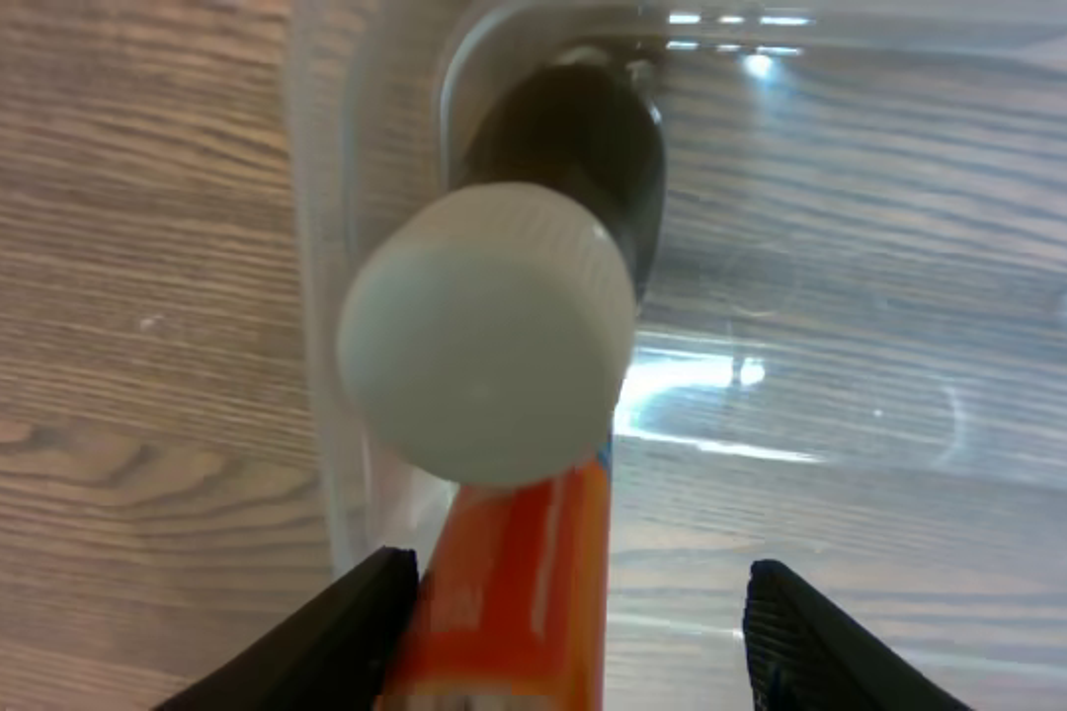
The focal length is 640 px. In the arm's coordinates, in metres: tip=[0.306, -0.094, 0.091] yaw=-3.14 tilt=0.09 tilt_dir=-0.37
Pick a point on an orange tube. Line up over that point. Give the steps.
Orange tube: at (526, 573)
Where the gripper would land: (585, 478)
Error right in the image ≈ -0.005 m
Error up in the image ≈ 0.010 m (measured parallel to the ground, though from here the point appears below the landing spot)
Image right, in the arm's axes = (cos(yaw), sin(yaw)) = (cos(-3.14), sin(-3.14)) = (-1.000, -0.002)
Image up, in the arm's axes = (-sin(yaw), cos(yaw)) = (0.002, -1.000)
Move = error right * image right + error up * image up = -0.005 * (-1.000, -0.002) + 0.010 * (0.002, -1.000) = (0.005, -0.010) m
Goal = tip + move = (0.306, -0.094) + (0.005, -0.010) = (0.311, -0.104) m
Distance to move = sqrt(0.005^2 + (-0.010)^2) = 0.011 m
Lined up before the move (within 0.02 m)? 0.011 < 0.02, so yes
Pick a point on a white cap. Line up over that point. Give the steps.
White cap: at (487, 330)
Where the gripper would land: (585, 478)
Error right in the image ≈ -0.006 m
Error up in the image ≈ 0.048 m
Image right, in the arm's axes = (cos(yaw), sin(yaw)) = (cos(-3.14), sin(-3.14)) = (-1.000, -0.002)
Image up, in the arm's axes = (-sin(yaw), cos(yaw)) = (0.002, -1.000)
Move = error right * image right + error up * image up = -0.006 * (-1.000, -0.002) + 0.048 * (0.002, -1.000) = (0.006, -0.048) m
Goal = tip + move = (0.306, -0.094) + (0.006, -0.048) = (0.312, -0.142) m
Distance to move = sqrt(0.006^2 + (-0.048)^2) = 0.048 m
Lined up before the move (within 0.02 m)? 0.048 >= 0.02, so no
